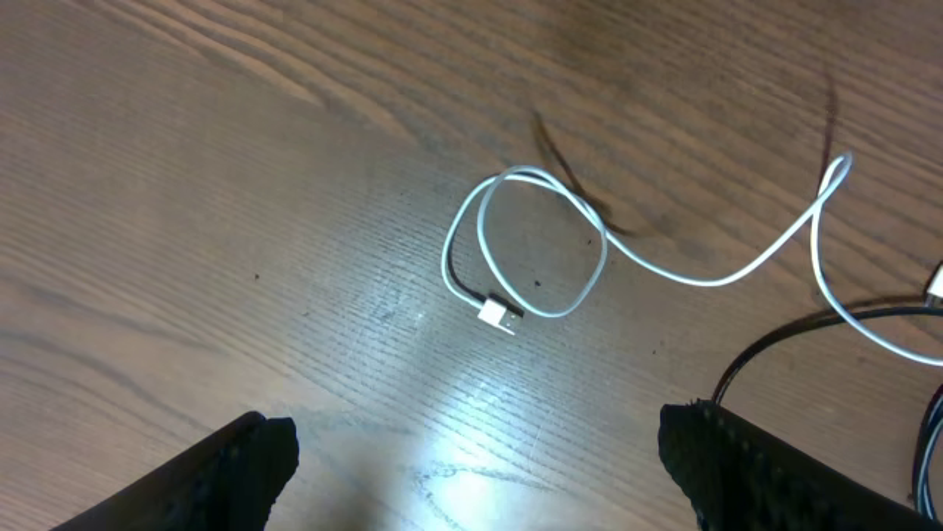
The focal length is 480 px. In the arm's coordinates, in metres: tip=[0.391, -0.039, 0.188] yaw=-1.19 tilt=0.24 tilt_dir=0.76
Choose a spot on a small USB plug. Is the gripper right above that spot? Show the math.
Small USB plug: pixel (495, 314)
Where the gripper would land: (504, 247)
Offset right in the image ≈ -0.004 m
Offset up in the image ≈ -0.040 m
Image right, in the arm's axes = (cos(yaw), sin(yaw)) = (cos(-1.19), sin(-1.19)) = (0.372, -0.928)
Image up, in the arm's axes = (-sin(yaw), cos(yaw)) = (0.928, 0.372)
Move = offset right · image right + offset up · image up = -0.004 · (0.372, -0.928) + (-0.040) · (0.928, 0.372) = (-0.039, -0.011) m
Goal = tip + move = (0.391, -0.039) + (-0.039, -0.011) = (0.352, -0.050) m
Length of the move = √((-0.039)² + (-0.011)²) = 0.041 m
Lined up (within 0.02 m)? 0.041 ≥ 0.02, so no
